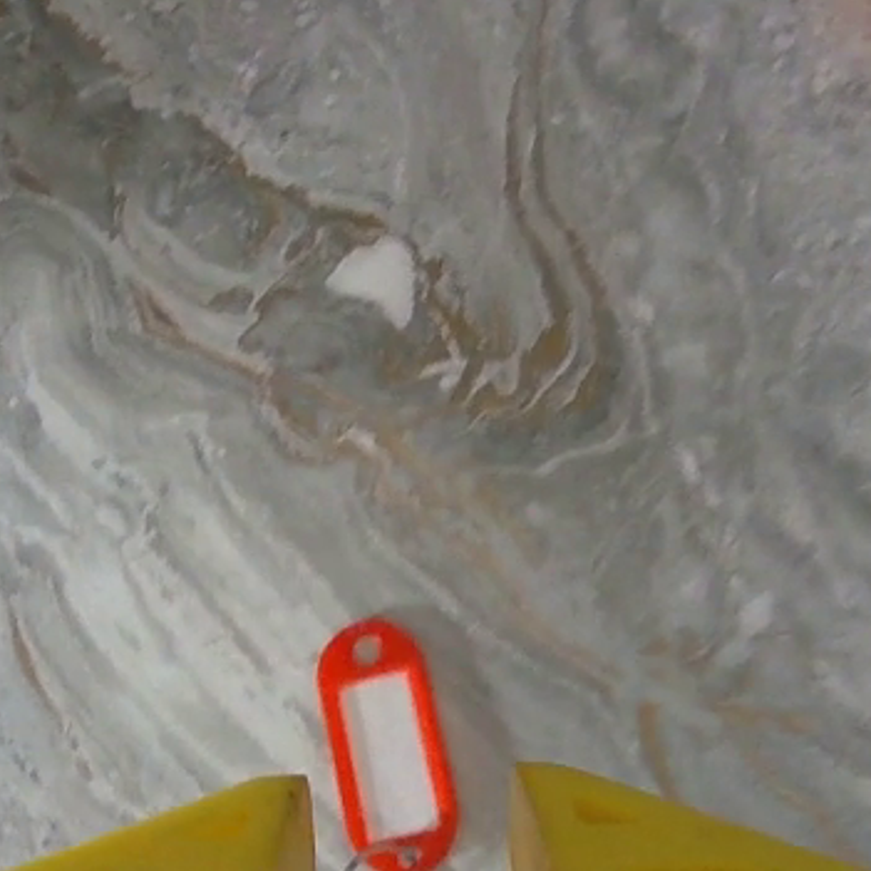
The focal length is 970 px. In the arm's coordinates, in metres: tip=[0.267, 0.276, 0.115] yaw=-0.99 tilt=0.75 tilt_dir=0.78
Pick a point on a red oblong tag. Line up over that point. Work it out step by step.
Red oblong tag: at (378, 703)
Where the gripper would land: (504, 778)
Gap right in the picture ≈ -0.025 m
Gap up in the picture ≈ 0.015 m
Picture right, in the arm's axes = (cos(yaw), sin(yaw)) = (cos(-0.99), sin(-0.99)) = (0.549, -0.836)
Picture up, in the arm's axes = (-sin(yaw), cos(yaw)) = (0.836, 0.549)
Move = gap right × picture right + gap up × picture up = -0.025 × (0.549, -0.836) + 0.015 × (0.836, 0.549) = (-0.001, 0.029) m
Goal = tip + move = (0.267, 0.276) + (-0.001, 0.029) = (0.266, 0.305) m
Length of the move = √((-0.001)² + 0.029²) = 0.029 m
Lined up to begin with (within 0.02 m)? 0.029 ≥ 0.02, so no
